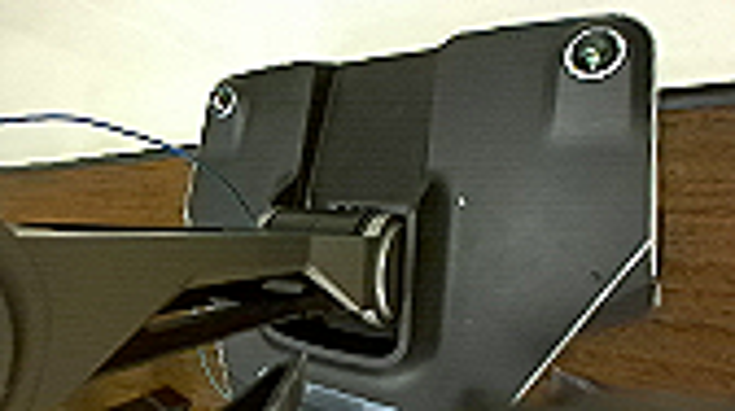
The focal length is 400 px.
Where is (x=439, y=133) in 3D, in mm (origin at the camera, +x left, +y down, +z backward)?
(-87, -87, -474)

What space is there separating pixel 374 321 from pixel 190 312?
0.644 ft

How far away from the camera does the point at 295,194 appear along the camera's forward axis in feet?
1.88

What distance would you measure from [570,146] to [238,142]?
0.48 m

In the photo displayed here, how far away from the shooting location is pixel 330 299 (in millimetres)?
354

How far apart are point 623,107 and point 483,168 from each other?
0.15 metres

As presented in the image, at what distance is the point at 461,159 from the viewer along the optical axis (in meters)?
0.46

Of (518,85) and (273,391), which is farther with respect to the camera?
(518,85)

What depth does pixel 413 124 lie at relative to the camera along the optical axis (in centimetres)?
53.2

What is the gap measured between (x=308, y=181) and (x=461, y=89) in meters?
0.25

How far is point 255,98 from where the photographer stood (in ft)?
2.09

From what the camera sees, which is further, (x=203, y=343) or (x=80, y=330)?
(x=203, y=343)

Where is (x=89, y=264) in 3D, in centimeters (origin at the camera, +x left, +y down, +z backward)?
(11.7, 2.5, -16.7)

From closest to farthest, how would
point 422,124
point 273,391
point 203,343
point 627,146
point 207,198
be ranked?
point 273,391, point 203,343, point 627,146, point 422,124, point 207,198

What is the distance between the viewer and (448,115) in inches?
18.63

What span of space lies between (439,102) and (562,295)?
25.5 cm

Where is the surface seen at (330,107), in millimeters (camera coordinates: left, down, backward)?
(57, -153, -612)

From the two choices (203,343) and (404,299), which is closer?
(203,343)

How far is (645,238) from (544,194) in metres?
0.10

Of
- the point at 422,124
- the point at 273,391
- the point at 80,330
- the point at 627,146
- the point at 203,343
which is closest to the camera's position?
the point at 273,391

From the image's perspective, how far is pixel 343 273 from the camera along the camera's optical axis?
35.2cm

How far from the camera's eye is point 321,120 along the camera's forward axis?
604 millimetres

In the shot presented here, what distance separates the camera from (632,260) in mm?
375
